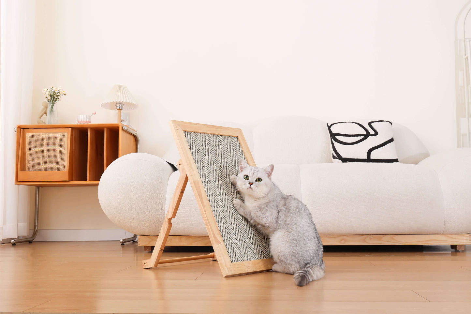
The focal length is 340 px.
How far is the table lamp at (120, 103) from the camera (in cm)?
260.0
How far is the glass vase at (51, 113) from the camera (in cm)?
255.5
